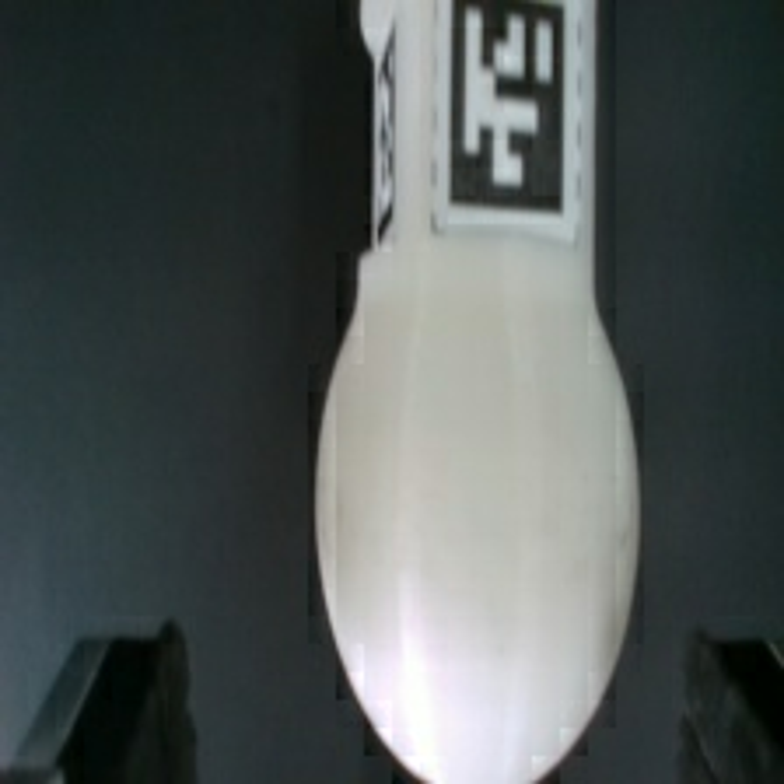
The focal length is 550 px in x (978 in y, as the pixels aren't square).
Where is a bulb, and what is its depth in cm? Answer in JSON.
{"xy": [477, 530], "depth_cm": 8.3}
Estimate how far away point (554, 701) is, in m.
0.087
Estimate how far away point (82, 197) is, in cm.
13.2
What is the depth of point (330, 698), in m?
0.140
